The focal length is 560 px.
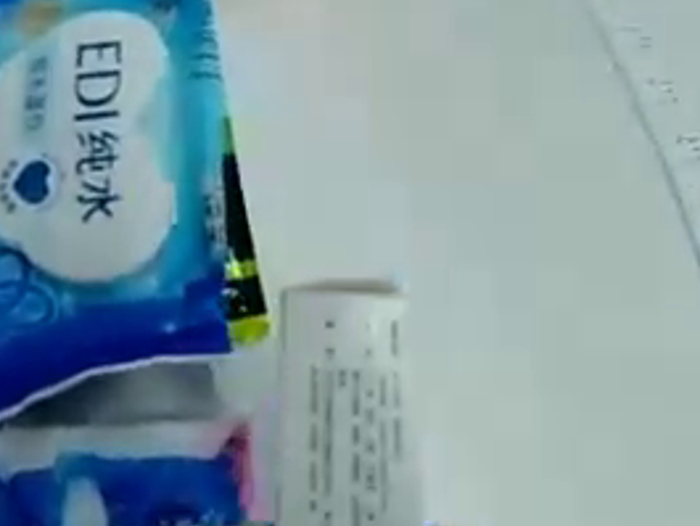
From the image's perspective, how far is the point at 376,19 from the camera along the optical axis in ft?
0.872

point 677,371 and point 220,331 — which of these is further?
point 677,371

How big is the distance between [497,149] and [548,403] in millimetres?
120

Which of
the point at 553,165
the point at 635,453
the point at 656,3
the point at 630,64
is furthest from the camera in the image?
the point at 656,3

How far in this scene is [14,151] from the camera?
16.7 cm

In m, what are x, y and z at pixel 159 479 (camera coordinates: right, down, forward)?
(-0.051, 0.058, 0.136)

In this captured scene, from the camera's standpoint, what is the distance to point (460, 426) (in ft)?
0.693

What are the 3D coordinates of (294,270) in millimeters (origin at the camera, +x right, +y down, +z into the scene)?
(-22, 3, 216)

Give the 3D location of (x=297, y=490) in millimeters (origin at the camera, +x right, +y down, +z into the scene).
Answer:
(-9, 40, 92)

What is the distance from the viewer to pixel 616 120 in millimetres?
284

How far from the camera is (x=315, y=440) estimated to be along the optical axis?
96mm

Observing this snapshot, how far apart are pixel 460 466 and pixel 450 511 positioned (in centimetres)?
1.8

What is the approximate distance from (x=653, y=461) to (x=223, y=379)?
19.9 centimetres

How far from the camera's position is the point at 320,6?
261 mm

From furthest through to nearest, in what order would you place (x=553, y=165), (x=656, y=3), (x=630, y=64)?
(x=656, y=3), (x=630, y=64), (x=553, y=165)

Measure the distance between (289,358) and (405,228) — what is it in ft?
0.453

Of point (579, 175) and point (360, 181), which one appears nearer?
point (360, 181)

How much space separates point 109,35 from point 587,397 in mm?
250

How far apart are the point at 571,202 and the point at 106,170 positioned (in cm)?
20.8

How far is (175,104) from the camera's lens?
0.616 ft

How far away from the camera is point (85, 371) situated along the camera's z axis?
152 mm

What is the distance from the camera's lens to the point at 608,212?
0.857 feet

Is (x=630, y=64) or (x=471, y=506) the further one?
(x=630, y=64)
